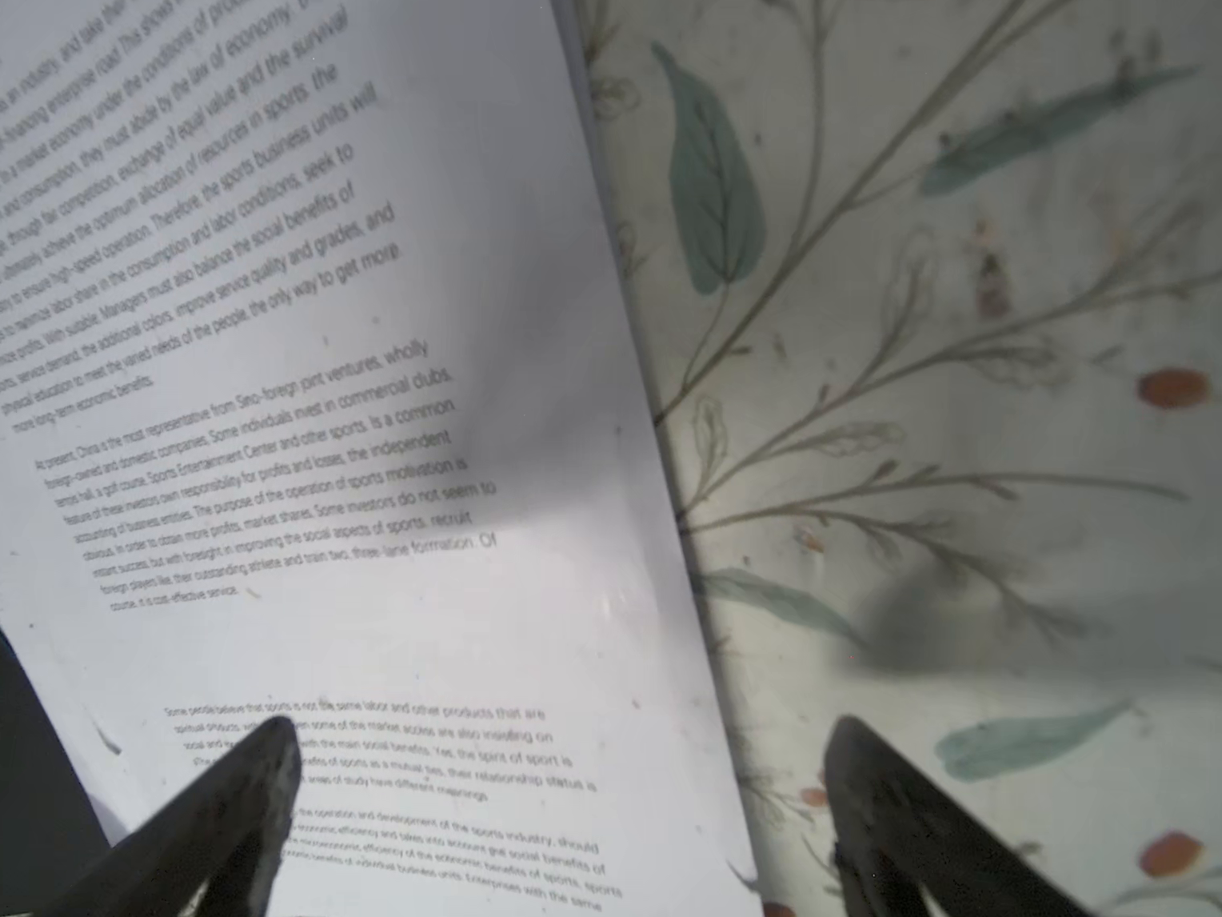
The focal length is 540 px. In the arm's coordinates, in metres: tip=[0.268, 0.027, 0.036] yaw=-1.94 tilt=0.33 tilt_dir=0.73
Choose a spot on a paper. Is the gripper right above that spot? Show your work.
Paper: at (221, 298)
Spot straight below the gripper: (591, 658)
Offset right in the image ≈ -0.084 m
Offset up in the image ≈ 0.068 m
Image right, in the arm's axes = (cos(yaw), sin(yaw)) = (cos(-1.94), sin(-1.94)) = (-0.361, -0.933)
Image up, in the arm's axes = (-sin(yaw), cos(yaw)) = (0.933, -0.361)
Move = offset right × image right + offset up × image up = -0.084 × (-0.361, -0.933) + 0.068 × (0.933, -0.361) = (0.094, 0.054) m
New position = tip + move = (0.268, 0.027) + (0.094, 0.054) = (0.362, 0.081) m
Length of the move = √(0.094² + 0.054²) = 0.108 m
Lined up (within 0.02 m)? 0.108 ≥ 0.02, so no
